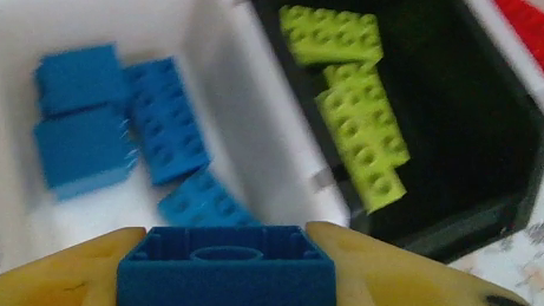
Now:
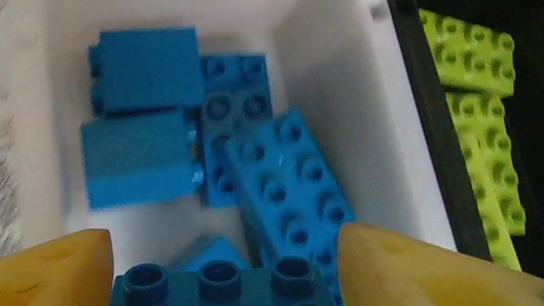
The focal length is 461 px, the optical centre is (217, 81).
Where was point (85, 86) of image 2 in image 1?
[34, 101]
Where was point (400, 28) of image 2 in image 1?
[256, 9]
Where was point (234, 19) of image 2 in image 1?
[146, 33]
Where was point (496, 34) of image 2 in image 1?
[361, 16]
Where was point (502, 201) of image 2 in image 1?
[383, 138]
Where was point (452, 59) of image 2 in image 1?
[327, 39]
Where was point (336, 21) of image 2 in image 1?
[216, 16]
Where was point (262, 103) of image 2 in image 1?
[179, 94]
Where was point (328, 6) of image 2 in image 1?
[209, 7]
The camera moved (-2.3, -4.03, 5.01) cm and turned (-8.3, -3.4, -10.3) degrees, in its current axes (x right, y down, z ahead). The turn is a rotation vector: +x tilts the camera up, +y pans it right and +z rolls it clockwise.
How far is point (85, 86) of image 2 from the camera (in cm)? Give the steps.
Same point in image 1: (34, 101)
Lens distortion: small
Without the rotation = (34, 101) rotated by (8.3, 3.4, 10.3) degrees = (69, 4)
Disparity in y = 4 - 86 = -82 px
Pixels from centre = 4 - 81 = -77 px
Depth = (focal length * move down - pixels from centre * move ahead) / disparity = (461 * (-4.03) - (-77) * 5.01) / (-82) = (-1857.83 - (-385.77)) / (-82) = -1472.06 / (-82) = 18.0 cm
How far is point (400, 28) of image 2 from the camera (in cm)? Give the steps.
Same point in image 1: (256, 9)
Lens distortion: small
Without the rotation = (256, 9) rotated by (8.3, 3.4, 10.3) degrees = (304, -51)
Disparity in x = 304 - 400 = -96 px
Pixels from centre = 304 - 217 = 87 px
Depth = (focal length * move right - pixels from centre * move ahead) / disparity = (461 * (-2.3) - 87 * 5.01) / (-96) = (-1060.3 - 435.87) / (-96) = -1496.17 / (-96) = 15.6 cm
